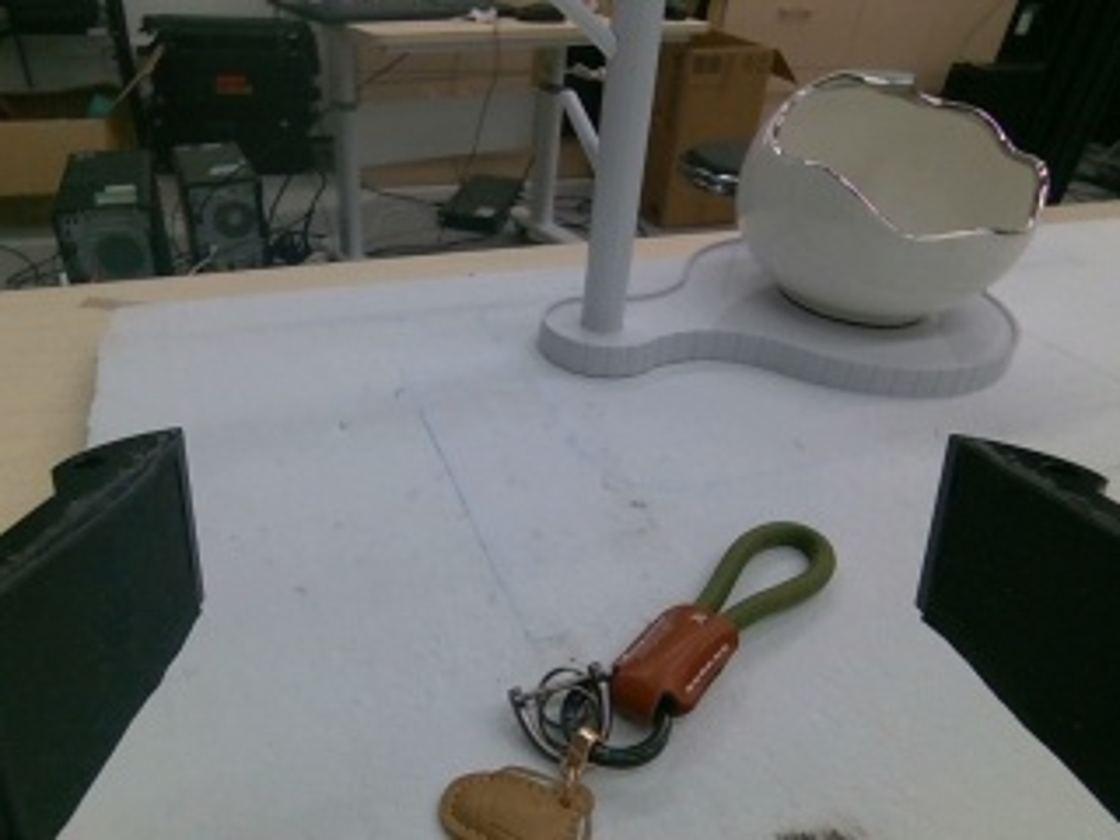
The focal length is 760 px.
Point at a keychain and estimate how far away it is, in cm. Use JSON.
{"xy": [516, 803], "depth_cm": 17.8}
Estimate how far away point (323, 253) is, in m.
1.993
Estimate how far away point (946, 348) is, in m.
0.361
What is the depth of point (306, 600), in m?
0.233
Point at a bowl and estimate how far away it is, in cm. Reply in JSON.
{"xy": [894, 190], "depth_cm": 41.1}
